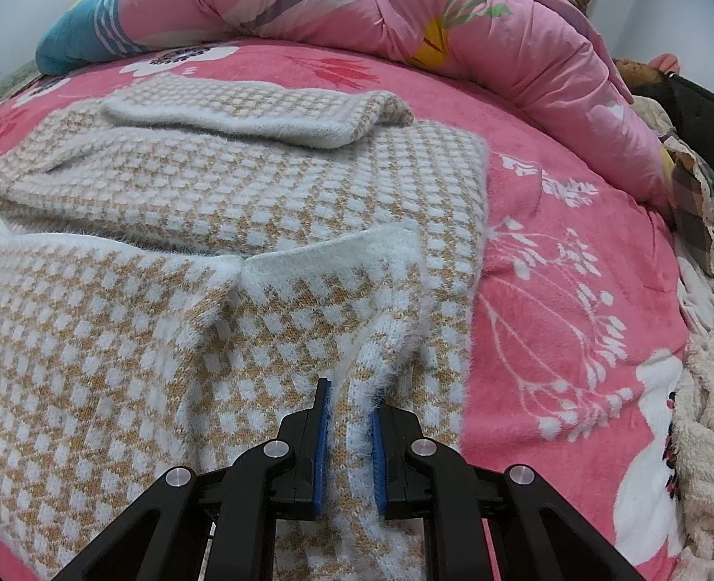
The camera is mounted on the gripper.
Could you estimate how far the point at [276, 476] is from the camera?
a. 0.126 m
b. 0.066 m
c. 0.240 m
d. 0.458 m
b
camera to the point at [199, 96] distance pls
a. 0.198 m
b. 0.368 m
a
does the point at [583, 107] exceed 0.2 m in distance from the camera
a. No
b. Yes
b
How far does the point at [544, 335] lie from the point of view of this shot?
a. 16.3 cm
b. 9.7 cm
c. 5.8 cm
a
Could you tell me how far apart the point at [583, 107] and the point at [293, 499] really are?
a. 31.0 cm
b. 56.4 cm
b
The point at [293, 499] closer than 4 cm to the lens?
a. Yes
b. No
b
